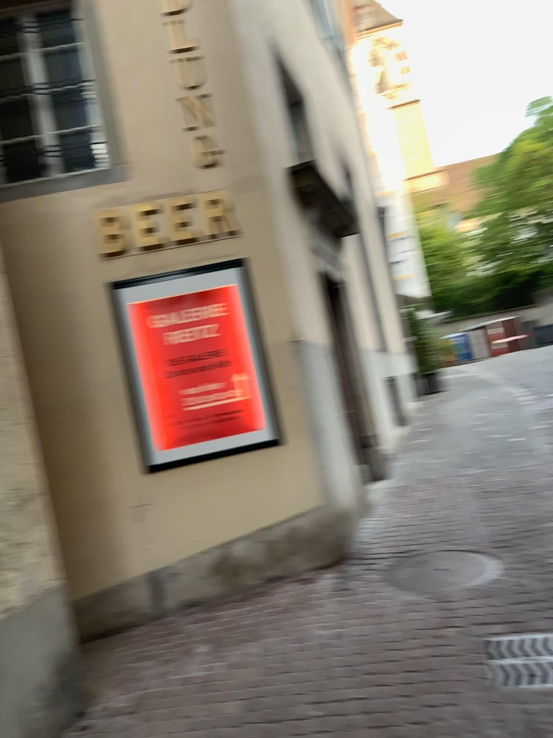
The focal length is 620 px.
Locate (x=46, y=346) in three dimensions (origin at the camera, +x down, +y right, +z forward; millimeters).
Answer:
(-155, -1719, 4590)

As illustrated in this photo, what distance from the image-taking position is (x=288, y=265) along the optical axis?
4.73 meters

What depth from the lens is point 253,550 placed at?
4574 mm

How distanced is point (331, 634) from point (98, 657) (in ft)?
5.18

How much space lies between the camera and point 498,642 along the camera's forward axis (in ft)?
9.95

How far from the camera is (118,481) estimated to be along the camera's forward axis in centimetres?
455

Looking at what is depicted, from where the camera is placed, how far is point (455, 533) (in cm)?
465

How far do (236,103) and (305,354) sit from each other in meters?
2.04

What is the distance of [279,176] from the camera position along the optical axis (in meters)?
4.85

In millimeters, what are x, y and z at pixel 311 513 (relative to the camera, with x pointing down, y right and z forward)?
(1101, 252, 4656)

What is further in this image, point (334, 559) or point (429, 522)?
point (429, 522)

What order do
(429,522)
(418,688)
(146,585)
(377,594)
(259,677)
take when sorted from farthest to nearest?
(429,522), (146,585), (377,594), (259,677), (418,688)

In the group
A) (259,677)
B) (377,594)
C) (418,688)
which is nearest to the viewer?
(418,688)

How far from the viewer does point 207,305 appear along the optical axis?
4.76 metres

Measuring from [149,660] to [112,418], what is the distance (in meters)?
1.70

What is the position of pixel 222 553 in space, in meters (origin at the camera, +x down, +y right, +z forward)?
(1.37, -0.41, 4.55)

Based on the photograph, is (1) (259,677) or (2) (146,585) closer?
(1) (259,677)

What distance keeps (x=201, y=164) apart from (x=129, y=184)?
57 cm

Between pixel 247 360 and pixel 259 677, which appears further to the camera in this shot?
pixel 247 360

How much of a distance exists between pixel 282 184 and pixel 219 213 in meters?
0.57

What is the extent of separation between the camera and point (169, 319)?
474cm

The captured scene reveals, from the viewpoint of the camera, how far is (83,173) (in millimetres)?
4676

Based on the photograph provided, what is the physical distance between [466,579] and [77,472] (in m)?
2.79
